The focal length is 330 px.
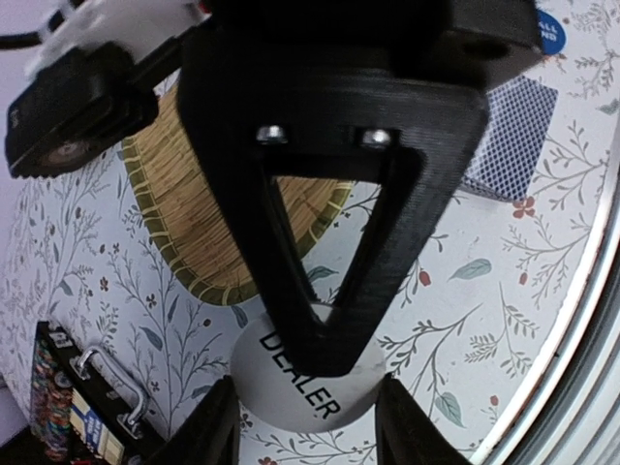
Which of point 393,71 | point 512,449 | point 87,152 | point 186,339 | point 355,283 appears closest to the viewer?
point 393,71

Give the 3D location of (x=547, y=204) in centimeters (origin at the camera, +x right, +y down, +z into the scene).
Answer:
(16.5, -1.6, 18.5)

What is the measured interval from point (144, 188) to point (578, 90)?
36.7 cm

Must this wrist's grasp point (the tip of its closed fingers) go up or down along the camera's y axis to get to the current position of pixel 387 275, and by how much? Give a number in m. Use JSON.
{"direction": "up", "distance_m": 0.041}

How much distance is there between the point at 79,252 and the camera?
33.4cm

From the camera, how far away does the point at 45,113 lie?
0.065m

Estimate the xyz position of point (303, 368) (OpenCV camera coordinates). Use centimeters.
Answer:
(-0.1, 3.8, 8.4)

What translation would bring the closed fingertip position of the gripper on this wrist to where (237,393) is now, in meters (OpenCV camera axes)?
(-0.022, -0.001, -0.002)

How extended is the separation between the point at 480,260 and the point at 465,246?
1.4cm

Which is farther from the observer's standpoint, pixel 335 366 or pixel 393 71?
pixel 335 366

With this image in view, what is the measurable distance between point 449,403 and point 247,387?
0.173m

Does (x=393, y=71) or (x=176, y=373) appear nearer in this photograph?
(x=393, y=71)

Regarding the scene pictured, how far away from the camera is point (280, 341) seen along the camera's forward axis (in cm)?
8.1

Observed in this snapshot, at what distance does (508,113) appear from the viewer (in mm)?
174

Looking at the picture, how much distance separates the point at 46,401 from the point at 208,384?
0.280 m

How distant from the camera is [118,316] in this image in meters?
0.300

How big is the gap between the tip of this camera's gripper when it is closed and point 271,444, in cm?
19.0

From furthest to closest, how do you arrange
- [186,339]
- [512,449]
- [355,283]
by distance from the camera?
[186,339]
[512,449]
[355,283]

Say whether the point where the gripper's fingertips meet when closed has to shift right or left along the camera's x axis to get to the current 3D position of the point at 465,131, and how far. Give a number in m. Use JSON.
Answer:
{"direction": "right", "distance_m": 0.030}

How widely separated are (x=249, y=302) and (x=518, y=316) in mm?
198

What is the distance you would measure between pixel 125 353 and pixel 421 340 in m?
0.288

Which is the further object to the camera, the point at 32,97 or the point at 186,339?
the point at 186,339

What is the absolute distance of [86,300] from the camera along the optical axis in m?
0.322

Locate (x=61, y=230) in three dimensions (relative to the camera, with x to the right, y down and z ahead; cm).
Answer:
(-32.5, 0.3, 35.4)

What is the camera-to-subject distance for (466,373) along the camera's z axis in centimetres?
19.3

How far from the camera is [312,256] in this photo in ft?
0.780

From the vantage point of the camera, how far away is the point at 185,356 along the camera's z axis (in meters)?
0.267
